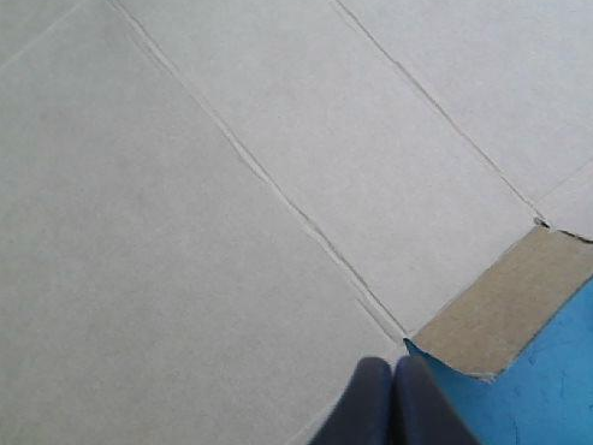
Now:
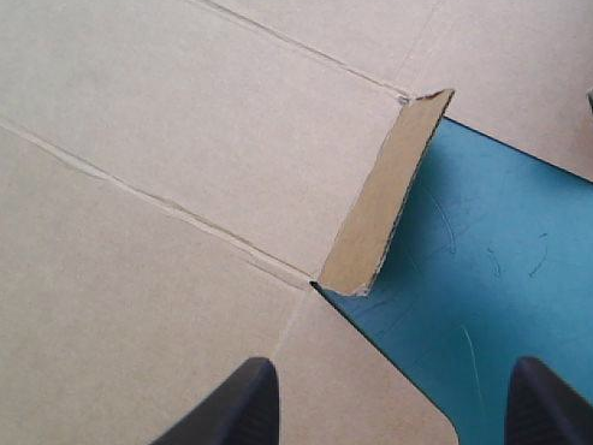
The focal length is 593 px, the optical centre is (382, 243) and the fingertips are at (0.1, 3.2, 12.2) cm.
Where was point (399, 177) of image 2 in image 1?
[543, 297]
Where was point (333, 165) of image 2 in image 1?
[460, 249]
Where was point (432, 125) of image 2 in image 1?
[591, 270]
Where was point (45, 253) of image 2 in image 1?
[189, 221]
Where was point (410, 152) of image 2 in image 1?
[559, 280]
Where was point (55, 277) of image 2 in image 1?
[190, 245]
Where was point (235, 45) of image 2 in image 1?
[417, 119]
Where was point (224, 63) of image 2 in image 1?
[402, 129]
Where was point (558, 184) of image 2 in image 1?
out of view
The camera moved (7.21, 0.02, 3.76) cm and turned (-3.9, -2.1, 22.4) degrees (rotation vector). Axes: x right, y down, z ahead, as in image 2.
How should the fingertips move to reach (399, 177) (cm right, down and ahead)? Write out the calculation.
In image 1: (543, 297)
Lens distortion: small
With the camera's turn undone = (543, 297) rotated by (3.9, 2.1, -22.4) degrees = (567, 188)
Shift in x = 567 - 399 = 168 px
Pixels from centre = 567 - 382 = 185 px
Depth = (focal length * move right - pixels from centre * move ahead) / shift = (593 * 7.21 - 185 * 3.76) / 168 = (4275.53 - 695.6) / 168 = 3579.93 / 168 = 21.3 cm
Right of the camera = (x - centre x) * depth / focal length = (399 - 382) * 21.3 / 593 = 0.6 cm
Down from the camera = (y - centre y) * depth / focal length = (177 - 243) * 21.3 / 593 = -2.4 cm
Offset = (right, down, depth) - fingertips = (0.6, -2.4, 21.3) - (0.1, 3.2, 12.2) = (0.5, -5.6, 9.1) cm
If I closed now, would that point be between the fingertips? no
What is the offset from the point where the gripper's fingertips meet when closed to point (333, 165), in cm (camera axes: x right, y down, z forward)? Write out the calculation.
In image 1: (460, 249)
Lens distortion: small
With the camera's turn undone = (460, 249) rotated by (3.9, 2.1, -22.4) degrees = (471, 175)
Shift in x = 471 - 333 = 138 px
Pixels from centre = 471 - 382 = 89 px
Depth = (focal length * move right - pixels from centre * move ahead) / shift = (593 * 7.21 - 89 * 3.76) / 138 = (4275.53 - 334.64) / 138 = 3940.89 / 138 = 28.6 cm
Right of the camera = (x - centre x) * depth / focal length = (333 - 382) * 28.6 / 593 = -2.4 cm
Down from the camera = (y - centre y) * depth / focal length = (165 - 243) * 28.6 / 593 = -3.8 cm
Offset = (right, down, depth) - fingertips = (-2.4, -3.8, 28.6) - (0.1, 3.2, 12.2) = (-2.5, -7.0, 16.4) cm
If I closed now, would that point be between the fingertips? no
